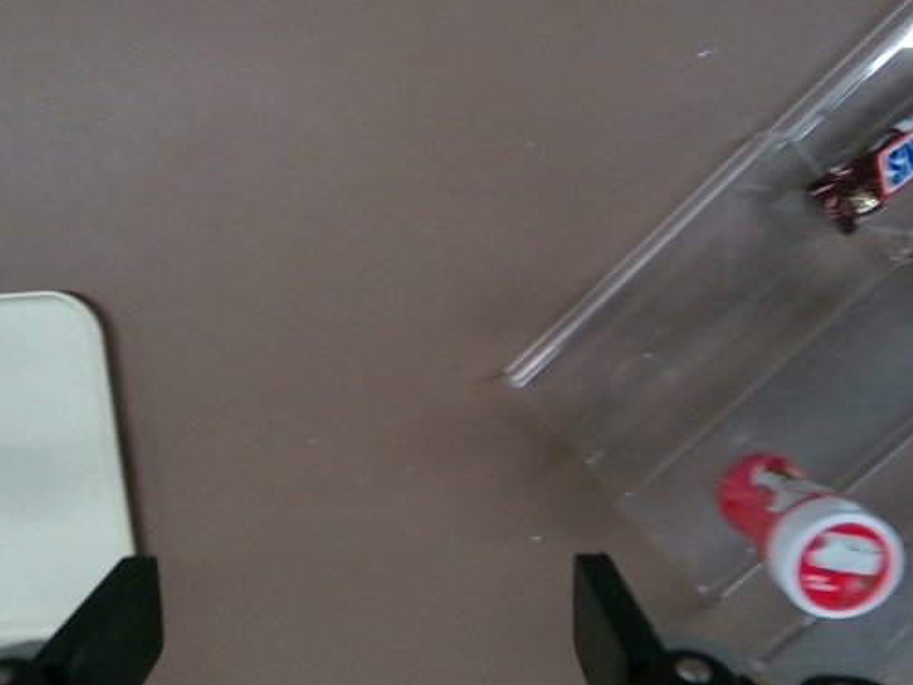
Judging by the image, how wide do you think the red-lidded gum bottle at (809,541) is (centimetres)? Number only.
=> 5.3
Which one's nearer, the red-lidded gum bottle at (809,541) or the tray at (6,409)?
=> red-lidded gum bottle
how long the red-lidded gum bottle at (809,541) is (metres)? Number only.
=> 0.107
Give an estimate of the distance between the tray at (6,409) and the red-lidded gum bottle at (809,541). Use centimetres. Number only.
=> 50.3
